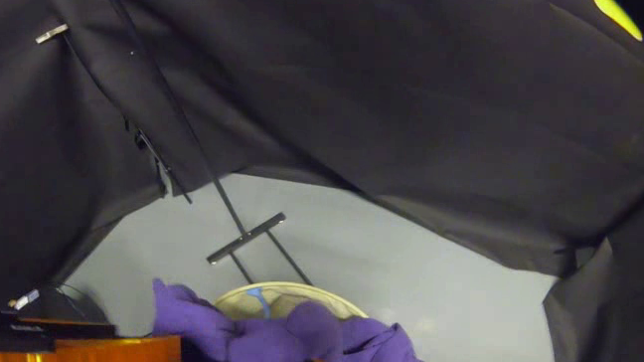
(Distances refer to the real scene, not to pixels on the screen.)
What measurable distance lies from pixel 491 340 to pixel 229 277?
0.863 metres

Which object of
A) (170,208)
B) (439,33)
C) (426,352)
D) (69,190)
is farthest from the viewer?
(170,208)

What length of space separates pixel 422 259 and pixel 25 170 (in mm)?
1359

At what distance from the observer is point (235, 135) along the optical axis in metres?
1.029

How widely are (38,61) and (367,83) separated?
3.038ft

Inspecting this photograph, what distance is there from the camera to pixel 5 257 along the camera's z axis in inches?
26.98

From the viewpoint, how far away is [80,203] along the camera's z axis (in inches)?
36.12

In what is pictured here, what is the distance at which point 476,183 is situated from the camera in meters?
0.844

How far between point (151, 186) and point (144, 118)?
36.2 cm

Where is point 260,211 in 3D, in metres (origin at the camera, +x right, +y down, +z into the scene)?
(-0.212, 0.119, 1.082)

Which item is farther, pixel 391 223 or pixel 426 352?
pixel 391 223

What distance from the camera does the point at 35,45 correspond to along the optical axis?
1.854 feet

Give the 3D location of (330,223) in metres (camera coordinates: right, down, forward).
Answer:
(0.030, 0.158, 1.052)

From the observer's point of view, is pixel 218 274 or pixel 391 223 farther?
pixel 391 223

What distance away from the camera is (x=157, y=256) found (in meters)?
0.987

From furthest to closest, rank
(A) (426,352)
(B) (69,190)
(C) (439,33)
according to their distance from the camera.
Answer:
(B) (69,190) → (A) (426,352) → (C) (439,33)

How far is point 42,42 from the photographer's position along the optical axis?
0.581 metres

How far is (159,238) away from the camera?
3.396 feet

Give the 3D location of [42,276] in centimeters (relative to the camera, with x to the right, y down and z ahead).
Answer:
(-113.5, 42.2, 86.6)

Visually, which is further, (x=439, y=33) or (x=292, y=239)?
(x=292, y=239)

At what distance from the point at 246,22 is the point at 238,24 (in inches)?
0.95

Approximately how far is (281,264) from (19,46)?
1148 millimetres

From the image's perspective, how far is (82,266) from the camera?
95.6 cm
